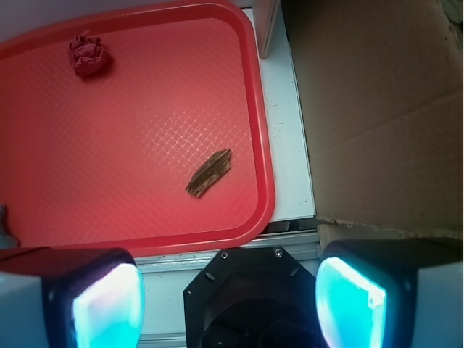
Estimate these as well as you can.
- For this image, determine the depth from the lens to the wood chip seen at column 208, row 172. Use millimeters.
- 290 mm
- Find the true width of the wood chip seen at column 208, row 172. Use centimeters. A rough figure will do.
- 3 cm
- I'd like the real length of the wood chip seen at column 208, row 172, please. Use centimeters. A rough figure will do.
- 7 cm
